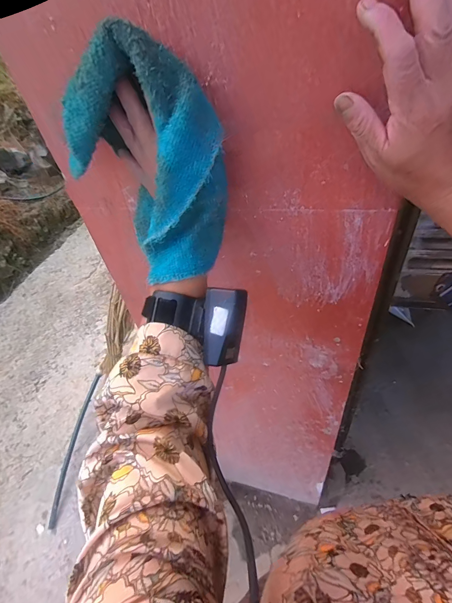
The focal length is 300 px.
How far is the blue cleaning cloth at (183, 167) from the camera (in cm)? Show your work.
Opposite edges: (81, 56), (219, 249)
Real span ≈ 20.7 cm
Apparent span = √((219 - 81)² + (249 - 56)²) = 237 px
Distance = focal length × real span / apparent span = 300 × 20.7 / 237 = 26.2 cm
